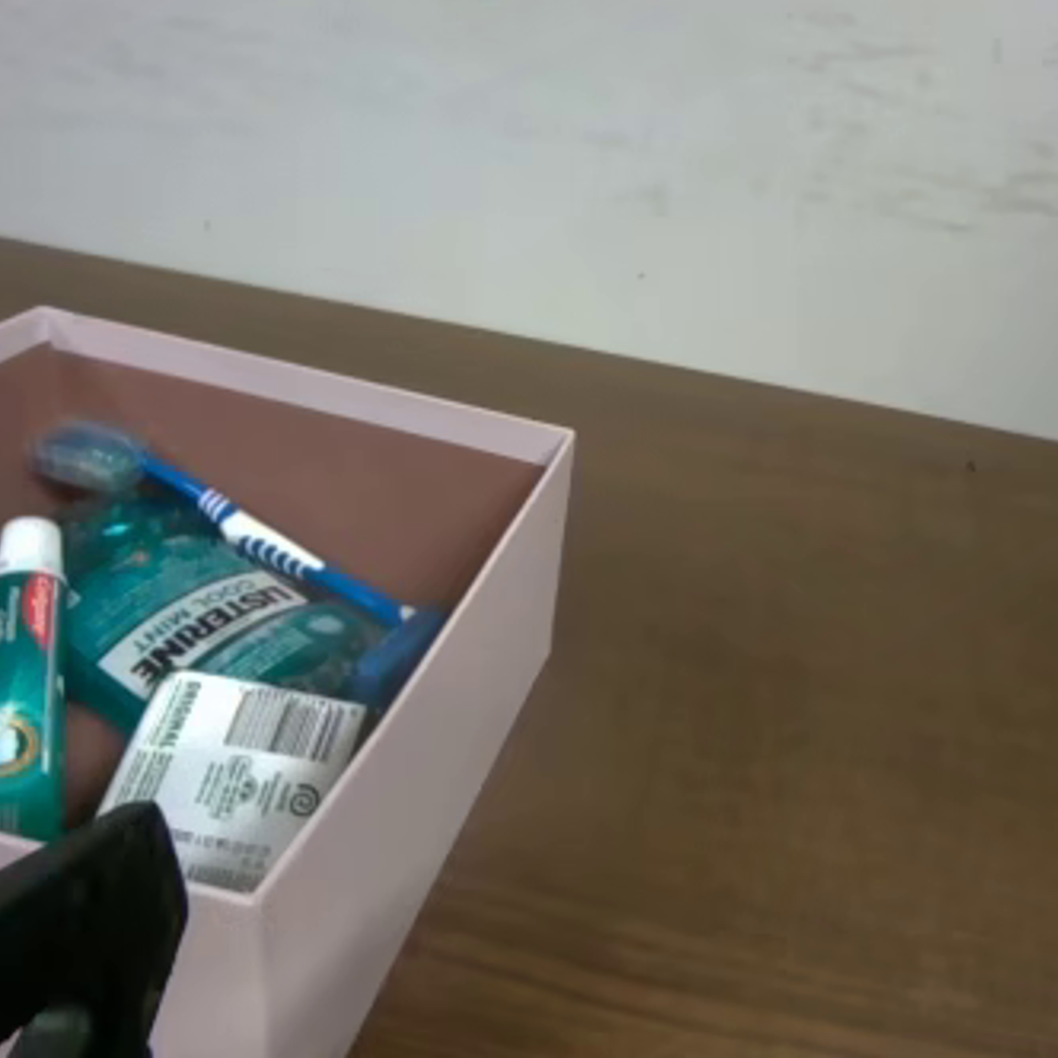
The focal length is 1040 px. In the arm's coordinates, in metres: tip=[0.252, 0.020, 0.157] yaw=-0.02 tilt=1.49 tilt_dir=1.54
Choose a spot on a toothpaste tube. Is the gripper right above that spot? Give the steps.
Toothpaste tube: at (7, 769)
Going straight down, the gripper lands: below the image
Error right in the image ≈ -0.152 m
Error up in the image ≈ 0.128 m
Image right, in the arm's axes = (cos(yaw), sin(yaw)) = (cos(-0.02), sin(-0.02)) = (1.000, -0.020)
Image up, in the arm's axes = (-sin(yaw), cos(yaw)) = (0.020, 1.000)
Move = error right * image right + error up * image up = -0.152 * (1.000, -0.020) + 0.128 * (0.020, 1.000) = (-0.149, 0.131) m
New position = tip + move = (0.252, 0.020) + (-0.149, 0.131) = (0.103, 0.151) m
Length of the move = sqrt((-0.149)^2 + 0.131^2) = 0.198 m
Lined up (within 0.02 m)? 0.198 >= 0.02, so no
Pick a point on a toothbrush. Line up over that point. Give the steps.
Toothbrush: at (94, 454)
Going straight down, the gripper lands: below the image
Error right in the image ≈ -0.186 m
Error up in the image ≈ 0.248 m
Image right, in the arm's axes = (cos(yaw), sin(yaw)) = (cos(-0.02), sin(-0.02)) = (1.000, -0.020)
Image up, in the arm's axes = (-sin(yaw), cos(yaw)) = (0.020, 1.000)
Move = error right * image right + error up * image up = -0.186 * (1.000, -0.020) + 0.248 * (0.020, 1.000) = (-0.181, 0.252) m
New position = tip + move = (0.252, 0.020) + (-0.181, 0.252) = (0.071, 0.272) m
Length of the move = sqrt((-0.181)^2 + 0.252^2) = 0.310 m
Lined up before moving (within 0.02 m)? 0.310 >= 0.02, so no
